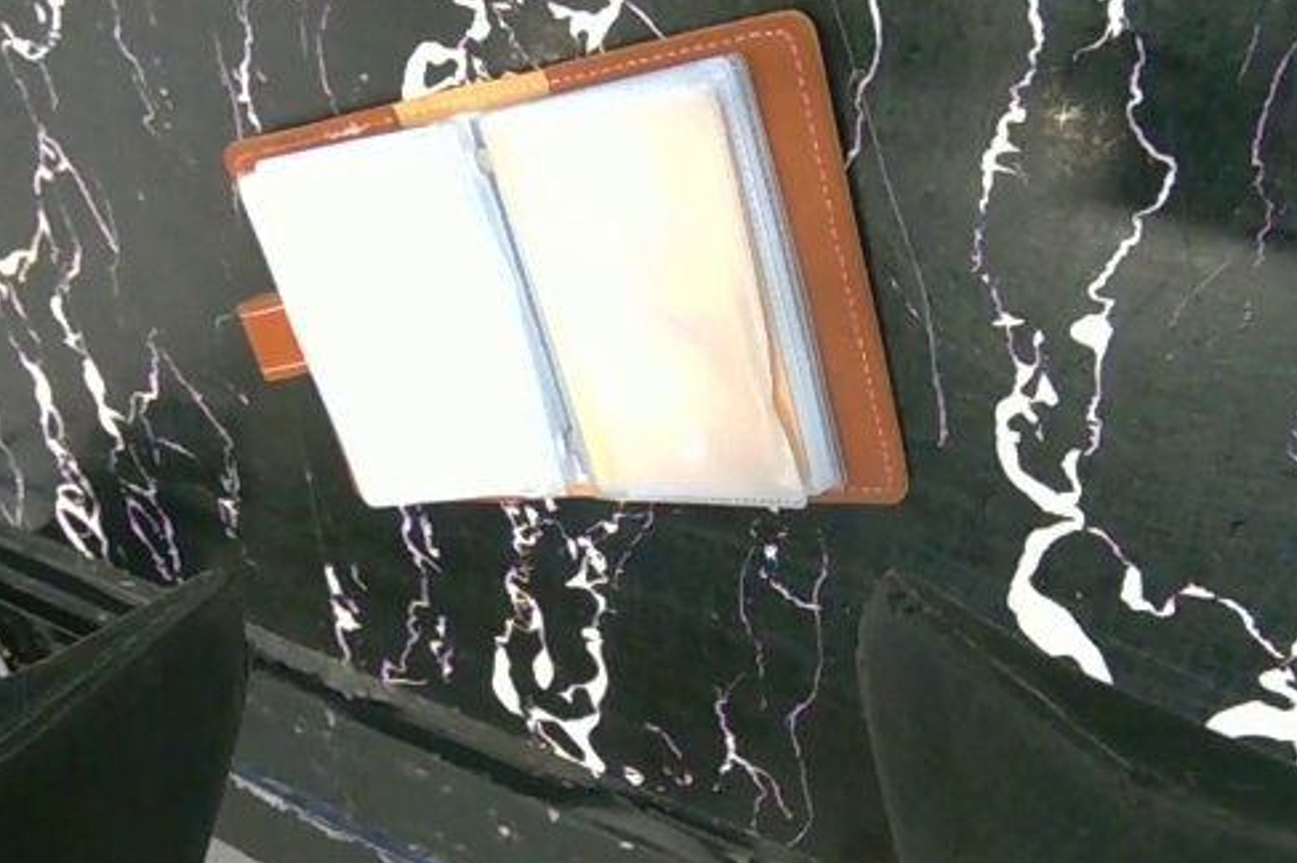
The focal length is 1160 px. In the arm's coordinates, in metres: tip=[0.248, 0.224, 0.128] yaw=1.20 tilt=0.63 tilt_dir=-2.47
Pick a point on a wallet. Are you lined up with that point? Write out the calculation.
Wallet: pixel (565, 312)
Where the gripper would land if it went straight down: (840, 292)
Error right in the image ≈ -0.060 m
Error up in the image ≈ -0.017 m
Image right, in the arm's axes = (cos(yaw), sin(yaw)) = (cos(1.20), sin(1.20)) = (0.362, 0.932)
Image up, in the arm's axes = (-sin(yaw), cos(yaw)) = (-0.932, 0.362)
Move = error right × image right + error up × image up = -0.060 × (0.362, 0.932) + (-0.017) × (-0.932, 0.362) = (-0.006, -0.062) m
Target = tip + move = (0.248, 0.224) + (-0.006, -0.062) = (0.242, 0.162) m
Distance to move = √((-0.006)² + (-0.062)²) = 0.062 m
Lined up (within 0.02 m)? 0.062 ≥ 0.02, so no
